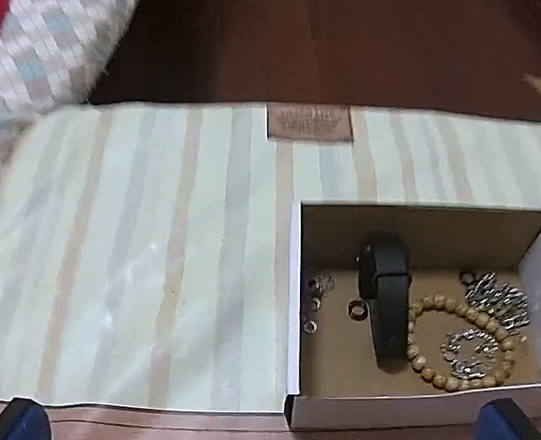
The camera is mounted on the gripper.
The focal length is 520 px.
how far away is the spot at pixel x=84, y=182 from the spot at pixel x=307, y=46
Use inches. No need to be exact.
=> ~39 inches.
Is the spot at pixel x=307, y=46 located more distant from the camera compared to the spot at pixel x=454, y=284?
=> Yes.
The spot at pixel x=84, y=182 — depth in inches? No need to be exact.
=> ~16 inches.
Which sits in front relative to the camera, the spot at pixel x=351, y=329 or the spot at pixel x=190, y=221?
=> The spot at pixel x=351, y=329.
